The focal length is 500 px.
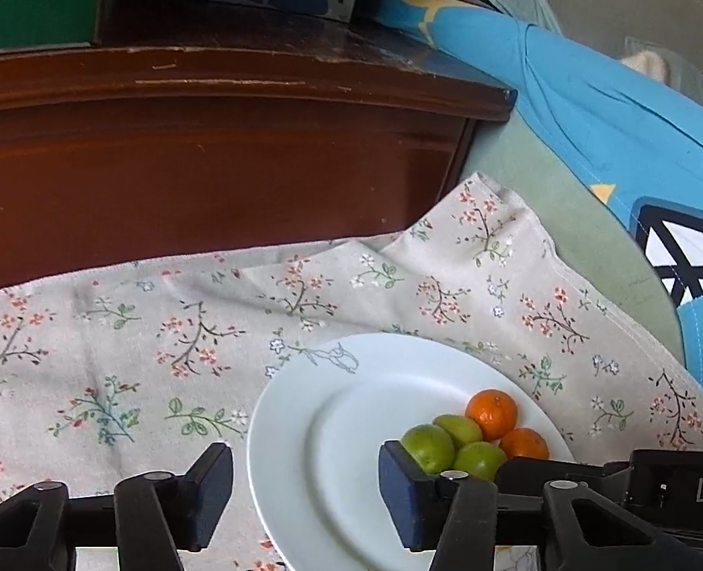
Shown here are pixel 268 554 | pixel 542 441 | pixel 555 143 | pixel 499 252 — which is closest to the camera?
pixel 268 554

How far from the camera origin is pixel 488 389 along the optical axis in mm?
326

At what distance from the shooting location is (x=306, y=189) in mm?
365

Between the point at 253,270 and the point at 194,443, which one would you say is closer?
the point at 194,443

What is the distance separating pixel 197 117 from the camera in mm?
284

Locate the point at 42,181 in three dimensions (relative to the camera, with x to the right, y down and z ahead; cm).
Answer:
(-18.5, -6.8, 25.9)

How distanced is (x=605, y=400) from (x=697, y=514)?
257 mm

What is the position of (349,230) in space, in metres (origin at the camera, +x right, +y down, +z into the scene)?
(-0.001, -0.046, 0.413)

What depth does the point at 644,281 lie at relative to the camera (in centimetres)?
29.6

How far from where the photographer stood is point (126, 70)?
0.231 meters

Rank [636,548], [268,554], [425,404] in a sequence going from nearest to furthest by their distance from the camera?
[636,548] < [268,554] < [425,404]

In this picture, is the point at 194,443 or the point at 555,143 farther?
the point at 555,143

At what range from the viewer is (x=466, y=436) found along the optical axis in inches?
10.56

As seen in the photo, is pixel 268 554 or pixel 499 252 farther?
pixel 499 252

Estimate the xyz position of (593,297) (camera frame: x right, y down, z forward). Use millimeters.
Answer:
(165, 5, 313)

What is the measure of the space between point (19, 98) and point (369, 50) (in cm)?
24.0

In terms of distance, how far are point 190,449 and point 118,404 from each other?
0.050 m

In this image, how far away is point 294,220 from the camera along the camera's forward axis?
38.1 centimetres

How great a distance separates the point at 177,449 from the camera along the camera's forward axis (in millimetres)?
242

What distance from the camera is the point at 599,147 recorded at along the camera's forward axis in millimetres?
316

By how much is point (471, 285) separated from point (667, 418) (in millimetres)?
198

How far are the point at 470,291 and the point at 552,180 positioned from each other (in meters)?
0.118

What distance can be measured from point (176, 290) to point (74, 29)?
0.182m
